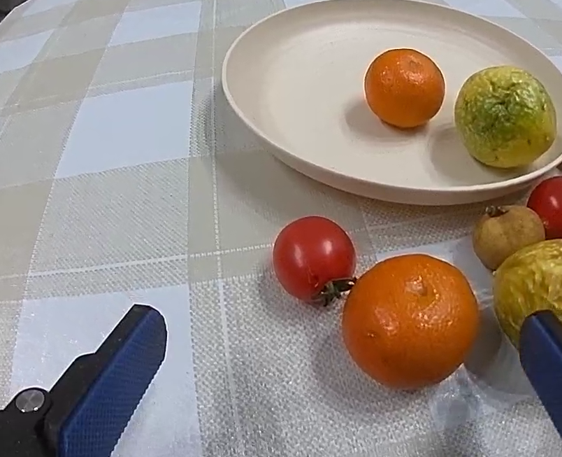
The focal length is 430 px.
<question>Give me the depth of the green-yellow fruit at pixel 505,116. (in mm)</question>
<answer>200 millimeters</answer>
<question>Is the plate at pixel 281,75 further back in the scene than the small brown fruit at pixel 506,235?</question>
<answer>Yes</answer>
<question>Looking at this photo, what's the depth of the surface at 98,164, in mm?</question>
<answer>266 millimeters</answer>
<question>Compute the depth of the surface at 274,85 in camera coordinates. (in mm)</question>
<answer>294 millimeters</answer>
